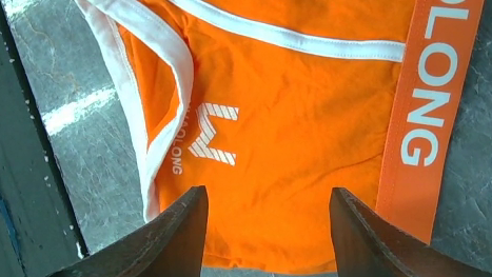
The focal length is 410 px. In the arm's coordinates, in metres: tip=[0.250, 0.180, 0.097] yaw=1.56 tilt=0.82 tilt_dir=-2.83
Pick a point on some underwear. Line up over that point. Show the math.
Underwear: pixel (251, 14)
Spot straight below the gripper: (317, 166)
Error right in the picture ~ -0.036 m
Error up in the picture ~ 0.083 m
Picture right, in the arm's axes = (cos(yaw), sin(yaw)) = (cos(1.56), sin(1.56)) = (0.011, 1.000)
Picture up, in the arm's axes = (-sin(yaw), cos(yaw)) = (-1.000, 0.011)
Move = error right * picture right + error up * picture up = -0.036 * (0.011, 1.000) + 0.083 * (-1.000, 0.011) = (-0.083, -0.035) m
Target = tip + move = (0.250, 0.180) + (-0.083, -0.035) = (0.167, 0.145) m
Length of the move = sqrt((-0.083)**2 + (-0.035)**2) = 0.090 m
Lined up before moving (within 0.02 m)? 0.090 >= 0.02, so no
